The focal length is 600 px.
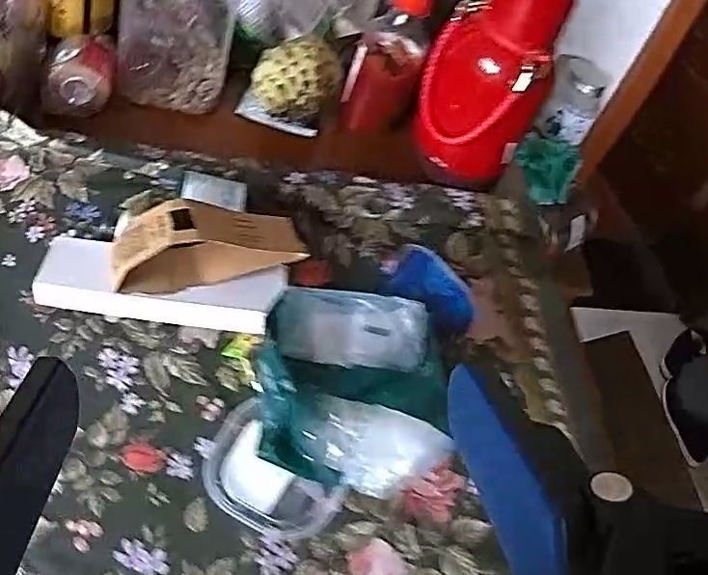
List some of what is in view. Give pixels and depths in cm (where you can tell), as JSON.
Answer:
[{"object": "torn brown paper wrapper", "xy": [205, 248]}, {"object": "gold-lidded jar", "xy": [181, 16], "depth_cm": 40.4}, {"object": "clear plastic container", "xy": [263, 484]}, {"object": "red thermos", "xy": [485, 74], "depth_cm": 44.0}, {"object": "crumpled teal plastic bag", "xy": [340, 364], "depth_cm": 32.8}, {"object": "flat white box", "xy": [109, 296], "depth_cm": 33.4}]

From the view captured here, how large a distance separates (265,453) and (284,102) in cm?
29.5

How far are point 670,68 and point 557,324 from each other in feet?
5.03

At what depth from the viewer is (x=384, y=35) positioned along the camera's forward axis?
468mm

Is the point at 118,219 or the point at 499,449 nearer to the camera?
the point at 499,449

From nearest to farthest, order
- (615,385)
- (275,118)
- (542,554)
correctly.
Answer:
(542,554) < (275,118) < (615,385)

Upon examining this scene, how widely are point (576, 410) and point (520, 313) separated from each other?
0.299 ft

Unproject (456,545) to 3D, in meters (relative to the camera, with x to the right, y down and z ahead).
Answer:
(0.068, 0.161, 0.342)

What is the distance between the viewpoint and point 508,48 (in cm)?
42.1

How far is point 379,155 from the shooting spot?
1.729ft

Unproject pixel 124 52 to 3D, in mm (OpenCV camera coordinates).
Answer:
(-185, -191, 432)

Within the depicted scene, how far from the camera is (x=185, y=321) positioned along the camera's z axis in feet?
1.15

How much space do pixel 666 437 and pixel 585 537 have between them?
87.2 cm

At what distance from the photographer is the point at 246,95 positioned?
51.6cm

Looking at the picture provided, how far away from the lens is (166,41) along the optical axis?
1.387 feet

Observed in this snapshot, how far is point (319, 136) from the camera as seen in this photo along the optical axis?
1.694 feet

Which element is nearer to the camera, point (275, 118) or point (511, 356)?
point (511, 356)

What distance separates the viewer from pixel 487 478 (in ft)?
0.31
